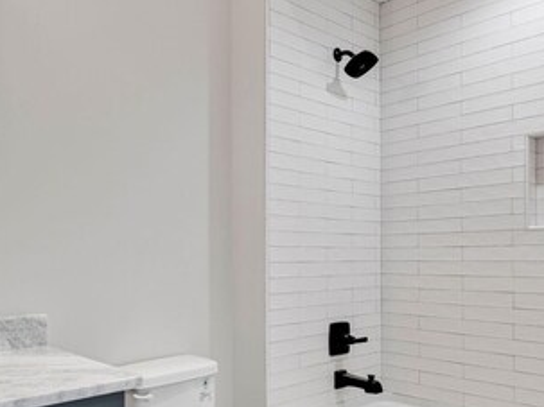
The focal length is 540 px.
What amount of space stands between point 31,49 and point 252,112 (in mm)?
934

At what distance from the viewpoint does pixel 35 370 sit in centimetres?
123

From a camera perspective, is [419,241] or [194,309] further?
[419,241]

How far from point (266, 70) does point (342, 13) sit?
0.64 metres

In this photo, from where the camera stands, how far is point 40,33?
1707 mm

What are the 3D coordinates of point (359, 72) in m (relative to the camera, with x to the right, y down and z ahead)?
(0.36, -0.57, 2.61)

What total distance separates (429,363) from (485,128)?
1.06 meters

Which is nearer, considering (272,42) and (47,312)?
(47,312)

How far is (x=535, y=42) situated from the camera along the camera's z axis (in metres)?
2.50

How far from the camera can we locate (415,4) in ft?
9.41

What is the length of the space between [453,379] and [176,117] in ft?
5.51

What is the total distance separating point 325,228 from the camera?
99.1 inches

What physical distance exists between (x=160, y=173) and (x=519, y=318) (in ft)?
5.17

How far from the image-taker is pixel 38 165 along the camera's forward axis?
1652mm

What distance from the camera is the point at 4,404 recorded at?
0.95m

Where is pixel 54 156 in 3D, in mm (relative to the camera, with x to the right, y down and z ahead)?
(-709, -155, 1699)

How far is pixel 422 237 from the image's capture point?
2.72 metres

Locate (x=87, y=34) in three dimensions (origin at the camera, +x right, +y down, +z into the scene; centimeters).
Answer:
(-64, -57, 184)

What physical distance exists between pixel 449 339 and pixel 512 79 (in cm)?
112

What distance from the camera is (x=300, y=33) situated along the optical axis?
248 cm

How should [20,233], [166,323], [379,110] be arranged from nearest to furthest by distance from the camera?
[20,233]
[166,323]
[379,110]

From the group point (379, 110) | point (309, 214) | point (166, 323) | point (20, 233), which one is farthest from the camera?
point (379, 110)

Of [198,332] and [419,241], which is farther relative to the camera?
[419,241]
